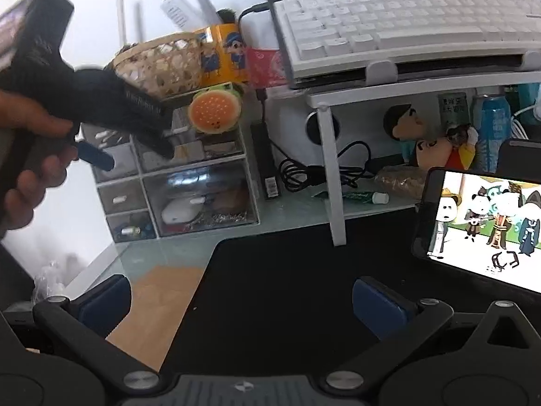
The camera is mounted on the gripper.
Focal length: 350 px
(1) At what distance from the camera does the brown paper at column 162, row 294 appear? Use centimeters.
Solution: 32.1
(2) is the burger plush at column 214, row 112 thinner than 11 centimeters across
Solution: yes
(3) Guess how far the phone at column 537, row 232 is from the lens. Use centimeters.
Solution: 16.9
